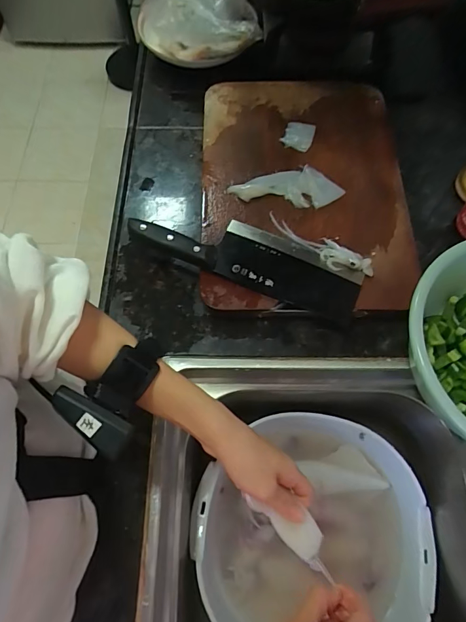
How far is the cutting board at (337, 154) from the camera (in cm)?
54.1
